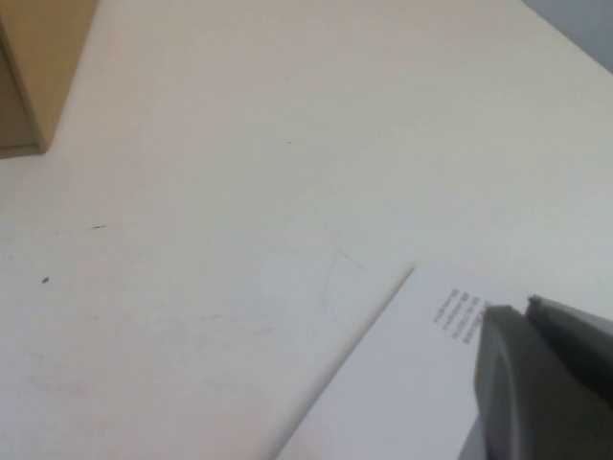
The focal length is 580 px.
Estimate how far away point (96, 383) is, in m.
0.267
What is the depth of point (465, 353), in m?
0.266
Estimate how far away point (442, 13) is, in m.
0.563
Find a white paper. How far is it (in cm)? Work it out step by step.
Pixel: (403, 384)
Edges: (356, 346), (471, 427)
Size in the image = sqrt((471 - 356)^2 + (427 - 346)^2) = 141 px
Actual size ≈ 6.1 cm
Depth = focal length * actual size / size in the image = 580 * 6.1 / 141 = 25.1 cm
